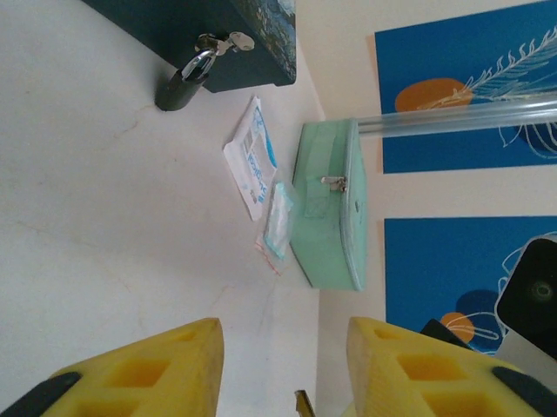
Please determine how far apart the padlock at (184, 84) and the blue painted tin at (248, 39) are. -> About 5 centimeters
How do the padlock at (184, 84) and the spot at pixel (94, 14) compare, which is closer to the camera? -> The spot at pixel (94, 14)
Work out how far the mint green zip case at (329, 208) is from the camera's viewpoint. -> About 48 centimeters
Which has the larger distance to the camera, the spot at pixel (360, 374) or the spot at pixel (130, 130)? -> The spot at pixel (130, 130)
